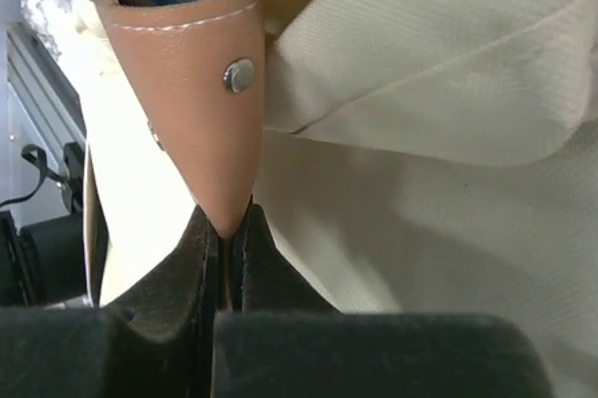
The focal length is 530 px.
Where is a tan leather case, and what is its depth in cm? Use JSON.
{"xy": [177, 51], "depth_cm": 8.6}
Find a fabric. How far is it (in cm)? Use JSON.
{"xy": [474, 88], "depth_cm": 8.0}
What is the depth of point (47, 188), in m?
0.52
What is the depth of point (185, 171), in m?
0.10
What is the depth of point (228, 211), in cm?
11.1
